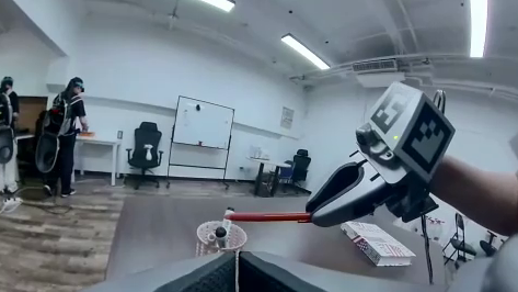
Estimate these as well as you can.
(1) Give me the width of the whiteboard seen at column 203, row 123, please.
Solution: 114 centimetres.
